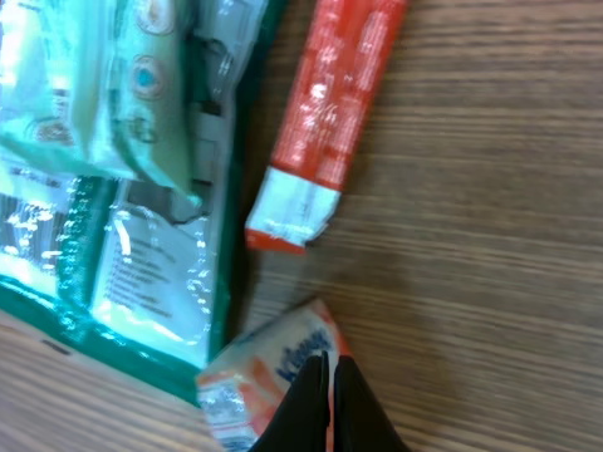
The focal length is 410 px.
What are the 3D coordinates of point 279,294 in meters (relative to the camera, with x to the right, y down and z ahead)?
(-0.008, 0.028, 0.166)

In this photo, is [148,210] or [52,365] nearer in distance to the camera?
[148,210]

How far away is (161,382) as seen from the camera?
0.182 m

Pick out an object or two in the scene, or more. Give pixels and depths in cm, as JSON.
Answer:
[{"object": "tissue packet", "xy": [261, 379], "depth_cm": 11.4}, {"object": "green package", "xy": [108, 188], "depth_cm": 17.8}, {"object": "red stick", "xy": [328, 113], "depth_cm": 13.0}]

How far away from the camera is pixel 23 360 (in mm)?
251

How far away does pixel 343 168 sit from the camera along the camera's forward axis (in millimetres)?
131

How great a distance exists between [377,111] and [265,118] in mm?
43

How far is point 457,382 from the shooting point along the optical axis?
14.0 centimetres

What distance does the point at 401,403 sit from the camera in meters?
0.150

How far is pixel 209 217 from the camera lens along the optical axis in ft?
0.503

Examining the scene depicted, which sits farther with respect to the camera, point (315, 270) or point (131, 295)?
point (131, 295)

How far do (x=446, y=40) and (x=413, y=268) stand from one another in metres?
0.075

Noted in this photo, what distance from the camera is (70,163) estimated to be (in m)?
0.153

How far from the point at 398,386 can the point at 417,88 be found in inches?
4.19

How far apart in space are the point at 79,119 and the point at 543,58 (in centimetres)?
14.6

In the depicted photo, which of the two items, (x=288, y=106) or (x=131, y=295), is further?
(x=131, y=295)

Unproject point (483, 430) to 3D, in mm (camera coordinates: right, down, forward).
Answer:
(64, 72, 138)

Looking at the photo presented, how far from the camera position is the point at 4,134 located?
15.2 centimetres
